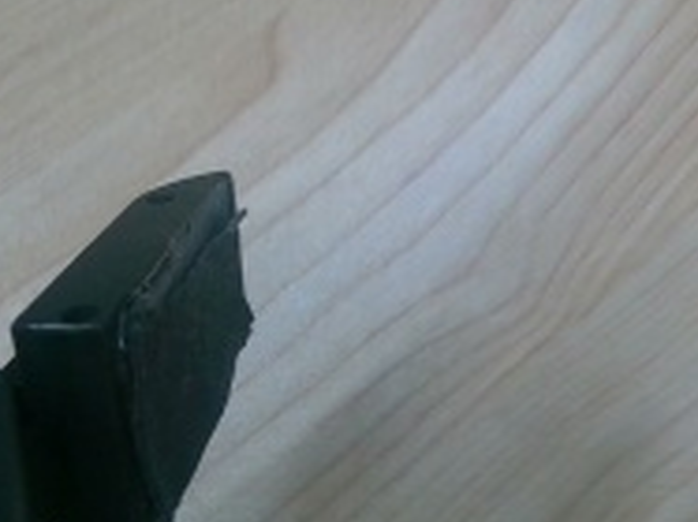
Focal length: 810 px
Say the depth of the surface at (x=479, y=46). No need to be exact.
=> 16 cm
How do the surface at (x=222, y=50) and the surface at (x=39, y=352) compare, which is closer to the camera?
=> the surface at (x=39, y=352)
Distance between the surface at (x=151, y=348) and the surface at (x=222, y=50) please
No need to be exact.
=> 10 cm
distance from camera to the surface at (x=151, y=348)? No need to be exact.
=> 8 cm
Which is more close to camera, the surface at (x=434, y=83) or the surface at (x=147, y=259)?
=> the surface at (x=147, y=259)
